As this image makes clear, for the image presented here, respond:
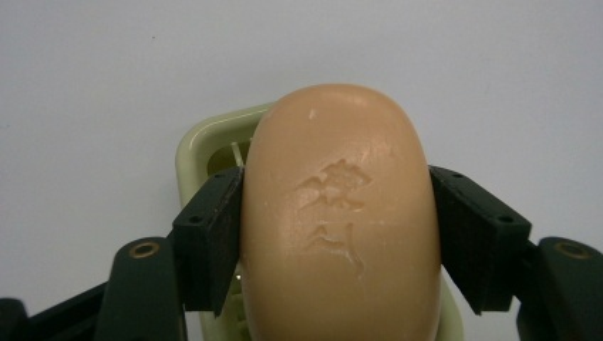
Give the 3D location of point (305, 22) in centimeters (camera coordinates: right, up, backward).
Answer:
(0.3, 9.9, -20.5)

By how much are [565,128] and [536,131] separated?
0.017 meters

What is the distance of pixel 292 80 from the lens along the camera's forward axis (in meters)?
0.185

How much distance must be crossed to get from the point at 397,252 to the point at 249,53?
162 millimetres

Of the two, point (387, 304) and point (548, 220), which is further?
point (548, 220)

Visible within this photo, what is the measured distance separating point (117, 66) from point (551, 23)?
0.937 feet

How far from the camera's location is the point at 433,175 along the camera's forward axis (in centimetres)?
9.0

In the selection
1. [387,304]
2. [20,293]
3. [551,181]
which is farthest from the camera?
[551,181]

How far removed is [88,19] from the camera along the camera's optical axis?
0.206 m

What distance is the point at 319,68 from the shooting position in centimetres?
18.9

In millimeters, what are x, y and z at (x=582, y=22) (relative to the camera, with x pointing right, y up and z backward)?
(190, 100, -207)

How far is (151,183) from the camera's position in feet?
0.516

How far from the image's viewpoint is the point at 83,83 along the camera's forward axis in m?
0.184

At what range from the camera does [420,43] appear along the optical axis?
19.8cm

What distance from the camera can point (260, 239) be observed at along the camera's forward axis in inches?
3.01

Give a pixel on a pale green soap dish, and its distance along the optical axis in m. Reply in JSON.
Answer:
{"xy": [205, 142], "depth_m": 0.133}

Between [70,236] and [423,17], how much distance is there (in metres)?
0.244

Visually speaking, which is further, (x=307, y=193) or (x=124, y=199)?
(x=124, y=199)
